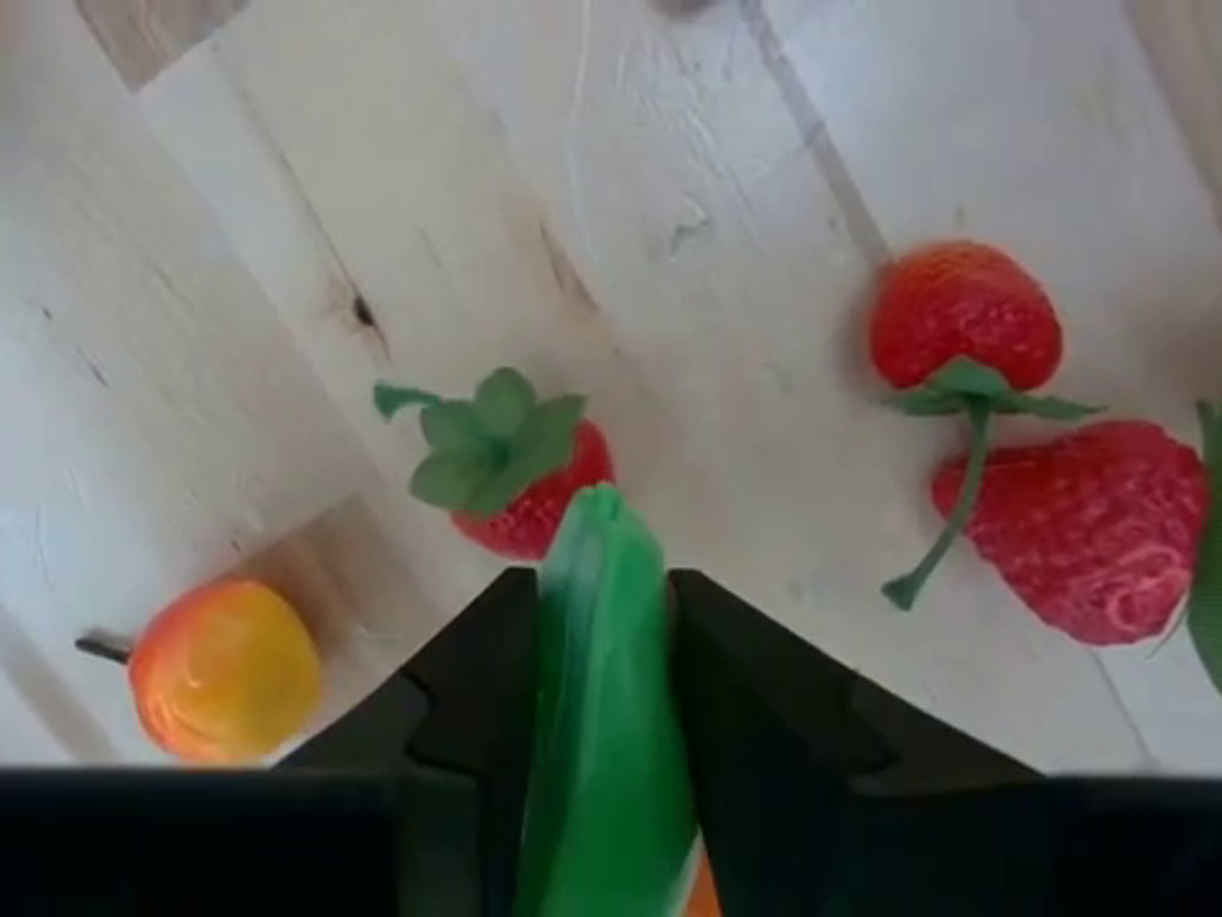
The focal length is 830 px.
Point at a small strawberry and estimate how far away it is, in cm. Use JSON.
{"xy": [515, 449], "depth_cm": 12.4}
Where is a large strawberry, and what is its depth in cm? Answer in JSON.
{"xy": [1121, 523], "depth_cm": 11.0}
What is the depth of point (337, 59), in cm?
12.8
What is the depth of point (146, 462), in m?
0.146
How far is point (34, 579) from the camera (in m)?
0.153
